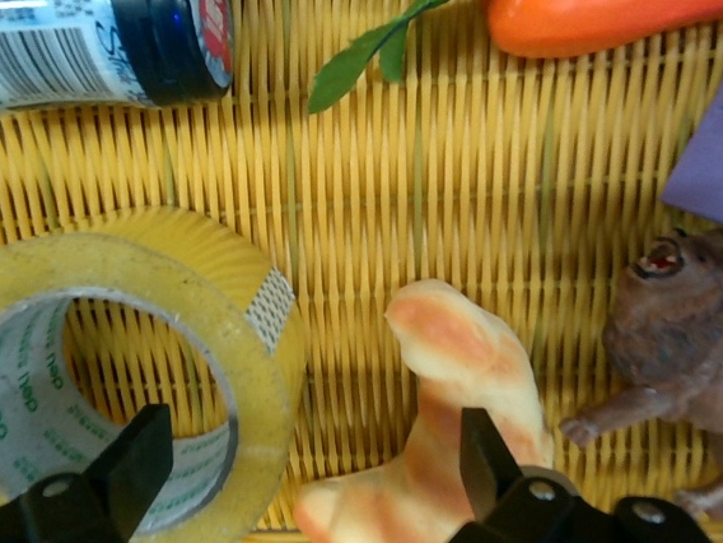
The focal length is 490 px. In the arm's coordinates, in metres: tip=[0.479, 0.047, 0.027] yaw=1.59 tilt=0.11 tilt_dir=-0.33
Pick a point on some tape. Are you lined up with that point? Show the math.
Tape: pixel (21, 425)
Going straight down, the gripper lands at: (326, 381)
Error right in the picture ≈ -0.100 m
Error up in the picture ≈ 0.000 m
Picture right, in the arm's axes = (cos(yaw), sin(yaw)) = (cos(1.59), sin(1.59)) = (-0.019, 1.000)
Picture up, in the arm's axes = (-sin(yaw), cos(yaw)) = (-1.000, -0.019)
Move = error right × picture right + error up × picture up = -0.100 × (-0.019, 1.000) + 0.000 × (-1.000, -0.019) = (0.002, -0.100) m
New position = tip + move = (0.479, 0.047) + (0.002, -0.100) = (0.481, -0.053) m
Length of the move = √(0.002² + (-0.100)²) = 0.100 m
Lined up (within 0.02 m)? 0.100 ≥ 0.02, so no
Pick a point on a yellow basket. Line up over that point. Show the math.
Yellow basket: pixel (504, 176)
Going straight down, the gripper lands at: (326, 381)
Error right in the picture ≈ 0.063 m
Error up in the picture ≈ 0.077 m
Picture right, in the arm's axes = (cos(yaw), sin(yaw)) = (cos(1.59), sin(1.59)) = (-0.019, 1.000)
Picture up, in the arm's axes = (-sin(yaw), cos(yaw)) = (-1.000, -0.019)
Move = error right × picture right + error up × picture up = 0.063 × (-0.019, 1.000) + 0.077 × (-1.000, -0.019) = (-0.078, 0.062) m
New position = tip + move = (0.479, 0.047) + (-0.078, 0.062) = (0.401, 0.109) m
Length of the move = √((-0.078)² + 0.062²) = 0.100 m
Lined up already (within 0.02 m)? 0.100 ≥ 0.02, so no
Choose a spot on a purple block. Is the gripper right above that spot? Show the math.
Purple block: pixel (713, 179)
Going straight down, the gripper lands at: (326, 381)
Error right in the picture ≈ 0.119 m
Error up in the picture ≈ 0.078 m
Picture right, in the arm's axes = (cos(yaw), sin(yaw)) = (cos(1.59), sin(1.59)) = (-0.019, 1.000)
Picture up, in the arm's axes = (-sin(yaw), cos(yaw)) = (-1.000, -0.019)
Move = error right × picture right + error up × picture up = 0.119 × (-0.019, 1.000) + 0.078 × (-1.000, -0.019) = (-0.080, 0.118) m
New position = tip + move = (0.479, 0.047) + (-0.080, 0.118) = (0.399, 0.165) m
Length of the move = √((-0.080)² + 0.118²) = 0.143 m
Lined up (within 0.02 m)? 0.143 ≥ 0.02, so no
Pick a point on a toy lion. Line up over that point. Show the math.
Toy lion: pixel (668, 339)
Going straight down, the gripper lands at: (326, 381)
Error right in the picture ≈ 0.108 m
Error up in the picture ≈ 0.029 m
Picture right, in the arm's axes = (cos(yaw), sin(yaw)) = (cos(1.59), sin(1.59)) = (-0.019, 1.000)
Picture up, in the arm's axes = (-sin(yaw), cos(yaw)) = (-1.000, -0.019)
Move = error right × picture right + error up × picture up = 0.108 × (-0.019, 1.000) + 0.029 × (-1.000, -0.019) = (-0.031, 0.107) m
New position = tip + move = (0.479, 0.047) + (-0.031, 0.107) = (0.448, 0.154) m
Length of the move = √((-0.031)² + 0.107²) = 0.111 m
Lined up already (within 0.02 m)? 0.111 ≥ 0.02, so no
